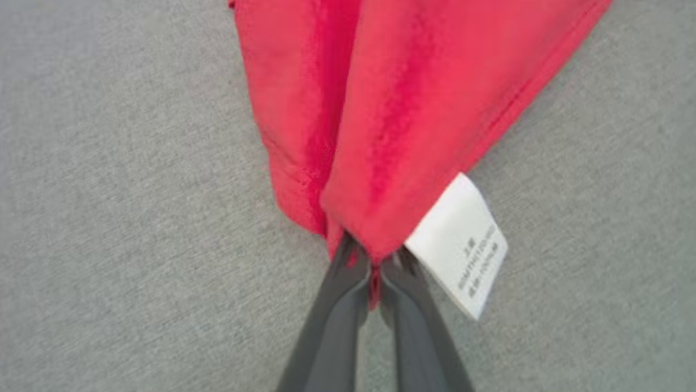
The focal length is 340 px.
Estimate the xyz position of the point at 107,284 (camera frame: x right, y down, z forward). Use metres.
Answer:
(-0.107, 0.039, 0.151)

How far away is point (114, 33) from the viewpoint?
20.8cm

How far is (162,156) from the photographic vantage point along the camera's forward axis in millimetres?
171

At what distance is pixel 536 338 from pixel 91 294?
194mm

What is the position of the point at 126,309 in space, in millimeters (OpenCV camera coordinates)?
(-96, 49, 147)

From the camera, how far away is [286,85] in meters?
0.14

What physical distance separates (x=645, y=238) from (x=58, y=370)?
0.27 meters

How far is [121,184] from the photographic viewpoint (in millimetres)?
168

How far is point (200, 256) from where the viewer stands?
0.15 meters

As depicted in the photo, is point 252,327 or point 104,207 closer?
point 252,327

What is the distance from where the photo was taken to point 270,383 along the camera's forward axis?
5.31 inches

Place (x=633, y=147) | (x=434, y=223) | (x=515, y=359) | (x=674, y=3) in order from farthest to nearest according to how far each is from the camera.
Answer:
1. (x=674, y=3)
2. (x=633, y=147)
3. (x=515, y=359)
4. (x=434, y=223)

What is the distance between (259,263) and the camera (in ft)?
0.49

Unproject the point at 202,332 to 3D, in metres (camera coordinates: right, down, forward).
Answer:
(-0.061, 0.057, 0.142)

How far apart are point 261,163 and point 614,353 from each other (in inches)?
6.98

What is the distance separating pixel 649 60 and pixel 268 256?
22.3 cm

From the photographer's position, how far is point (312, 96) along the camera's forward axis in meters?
0.13

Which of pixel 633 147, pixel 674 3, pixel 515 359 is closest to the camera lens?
pixel 515 359

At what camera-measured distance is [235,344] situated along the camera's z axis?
0.14m

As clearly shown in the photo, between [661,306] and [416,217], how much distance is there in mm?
139

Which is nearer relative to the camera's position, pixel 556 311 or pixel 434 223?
pixel 434 223

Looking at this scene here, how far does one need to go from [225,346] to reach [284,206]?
63 millimetres

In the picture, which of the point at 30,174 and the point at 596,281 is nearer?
the point at 596,281
